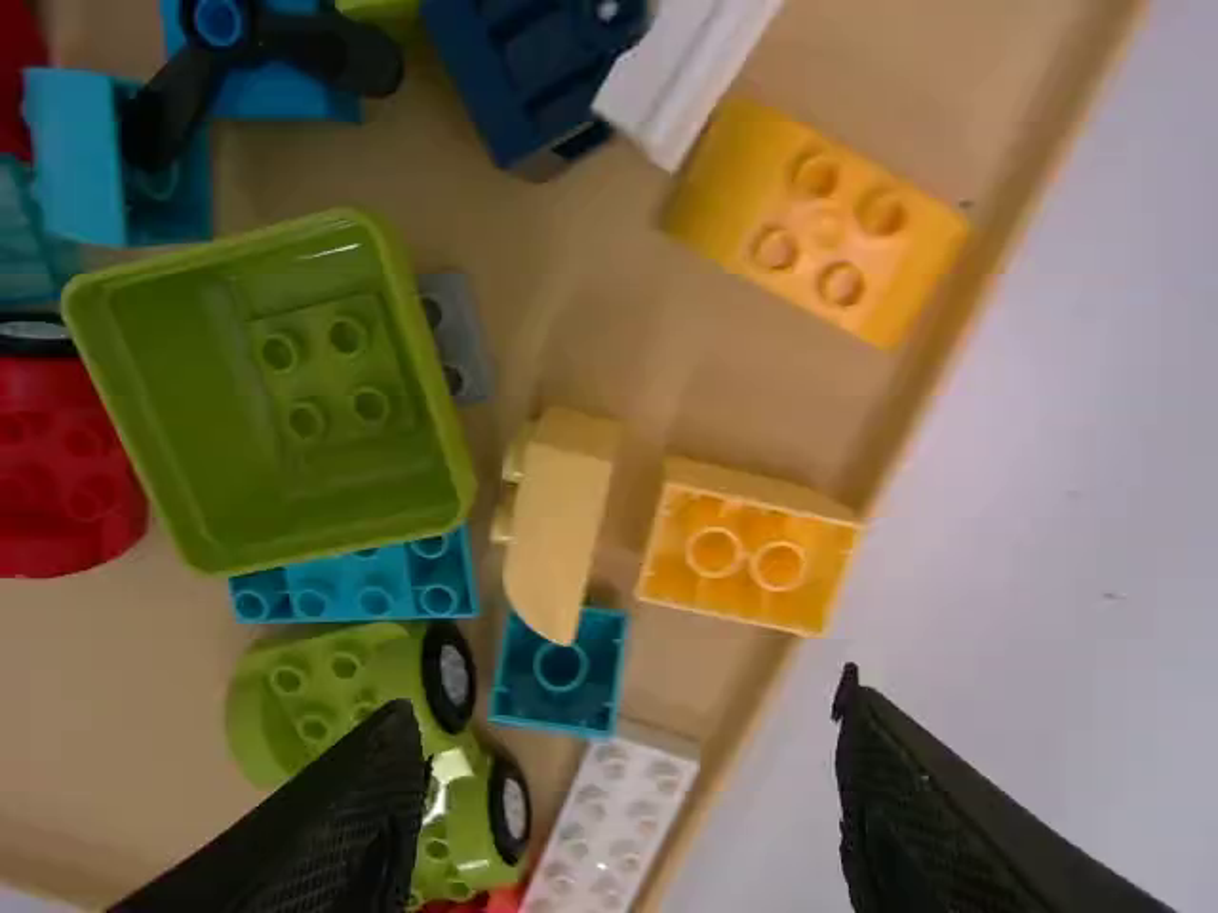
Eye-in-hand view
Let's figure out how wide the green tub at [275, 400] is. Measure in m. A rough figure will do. about 0.06 m
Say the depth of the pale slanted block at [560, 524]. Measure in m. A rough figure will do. about 0.17 m
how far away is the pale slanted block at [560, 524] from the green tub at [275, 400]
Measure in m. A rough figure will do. about 0.07 m
